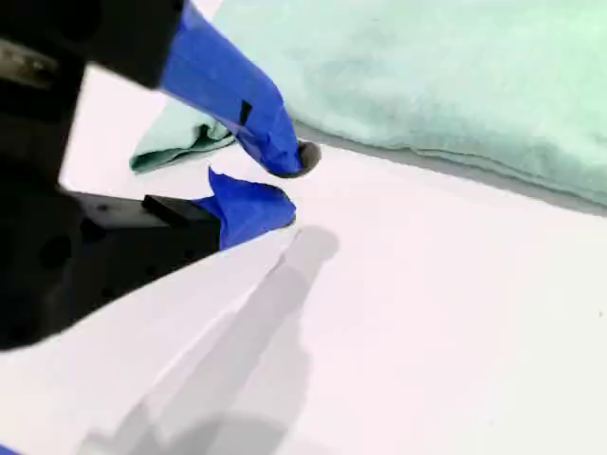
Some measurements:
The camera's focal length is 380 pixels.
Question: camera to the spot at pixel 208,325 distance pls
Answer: approx. 5.9 inches

